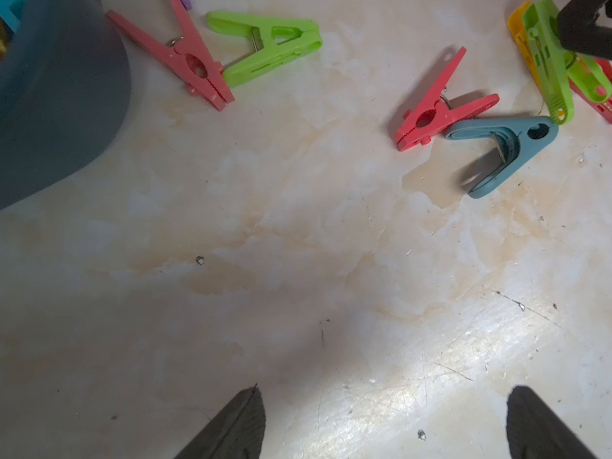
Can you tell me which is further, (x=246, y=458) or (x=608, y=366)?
(x=608, y=366)

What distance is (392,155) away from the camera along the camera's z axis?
0.161m

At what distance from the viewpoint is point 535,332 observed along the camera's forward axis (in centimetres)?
15.2

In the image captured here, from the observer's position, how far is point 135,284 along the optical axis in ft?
0.530

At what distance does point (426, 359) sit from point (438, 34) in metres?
0.154

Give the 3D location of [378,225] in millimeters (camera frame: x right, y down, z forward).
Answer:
(36, -2, 159)

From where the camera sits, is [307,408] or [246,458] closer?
[246,458]

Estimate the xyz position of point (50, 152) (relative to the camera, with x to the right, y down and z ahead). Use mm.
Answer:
(-81, -24, 133)

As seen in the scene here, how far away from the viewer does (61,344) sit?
16.2 cm

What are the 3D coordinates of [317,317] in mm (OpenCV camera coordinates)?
(7, 37, 158)

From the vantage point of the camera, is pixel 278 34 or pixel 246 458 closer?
pixel 246 458

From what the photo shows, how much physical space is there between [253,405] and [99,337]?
9.3cm

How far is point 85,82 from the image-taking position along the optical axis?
125 mm

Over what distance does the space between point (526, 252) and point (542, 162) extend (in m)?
0.046

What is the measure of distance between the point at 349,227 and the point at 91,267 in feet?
0.354

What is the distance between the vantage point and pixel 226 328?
0.522 ft

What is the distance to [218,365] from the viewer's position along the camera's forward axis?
15.8 centimetres

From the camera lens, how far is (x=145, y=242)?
16.3 centimetres

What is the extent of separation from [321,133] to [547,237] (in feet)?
0.416

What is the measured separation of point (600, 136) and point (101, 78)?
23.2 cm

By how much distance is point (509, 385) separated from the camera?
0.152m
